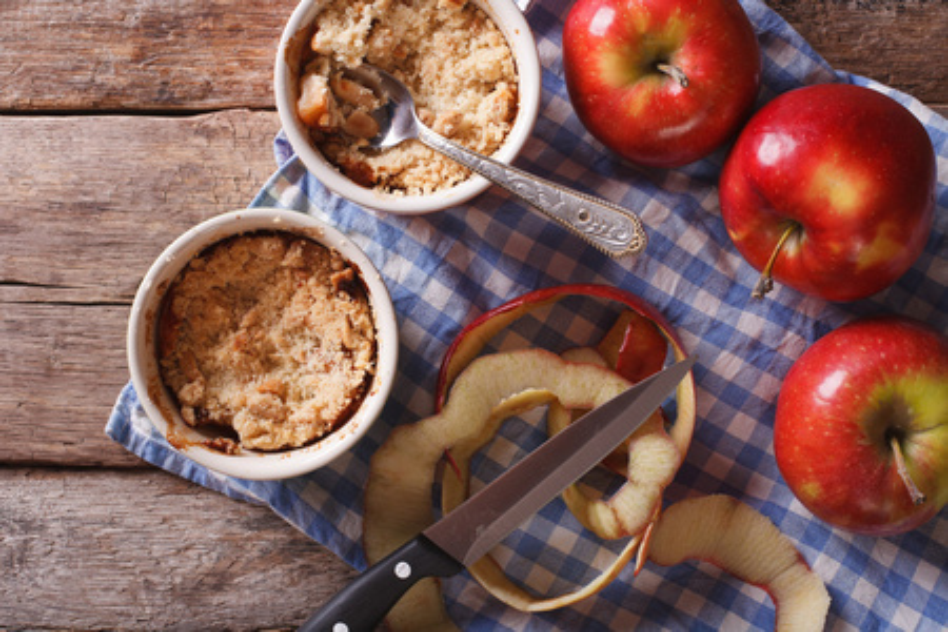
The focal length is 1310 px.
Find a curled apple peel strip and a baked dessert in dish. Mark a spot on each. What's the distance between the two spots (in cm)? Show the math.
Curled apple peel strip: pixel (645, 441), depth ≈ 48.2 cm
Baked dessert in dish: pixel (268, 342), depth ≈ 47.3 cm
Difference in the image plane ≈ 14.2 cm
Depth difference = 48.2 - 47.3 = 0.9 cm
Distance = √(difference in the image plane² + depth difference²) = √(14.2² + 0.9²) = 14.2 cm
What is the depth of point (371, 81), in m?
0.475
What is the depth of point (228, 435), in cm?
47.6
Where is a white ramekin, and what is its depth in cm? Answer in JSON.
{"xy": [167, 403], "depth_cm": 46.5}
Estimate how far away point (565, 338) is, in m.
0.511
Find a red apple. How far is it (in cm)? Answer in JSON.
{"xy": [831, 192], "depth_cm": 44.9}
